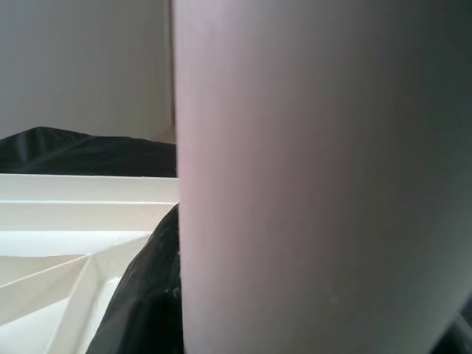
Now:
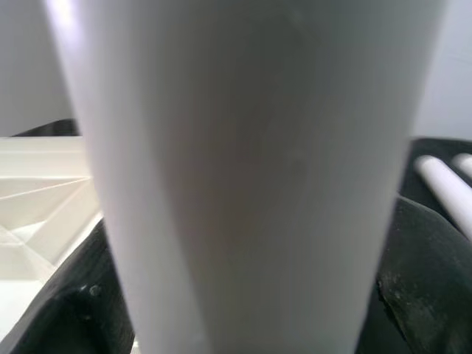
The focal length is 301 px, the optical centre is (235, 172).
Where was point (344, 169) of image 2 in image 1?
out of view
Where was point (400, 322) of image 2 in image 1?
out of view
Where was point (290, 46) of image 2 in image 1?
out of view
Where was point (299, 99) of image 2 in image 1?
out of view
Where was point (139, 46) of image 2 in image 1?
out of view
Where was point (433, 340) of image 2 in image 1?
out of view
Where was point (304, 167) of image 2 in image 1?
out of view
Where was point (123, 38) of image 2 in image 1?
out of view
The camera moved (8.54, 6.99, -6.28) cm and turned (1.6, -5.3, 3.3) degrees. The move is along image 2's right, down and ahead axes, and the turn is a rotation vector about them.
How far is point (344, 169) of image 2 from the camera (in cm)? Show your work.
Same point in image 1: out of view, so can't triangulate
Estimated depth ≈ 5.5 cm
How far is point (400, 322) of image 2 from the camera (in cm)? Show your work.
Same point in image 1: out of view, so can't triangulate
Estimated depth ≈ 6.5 cm
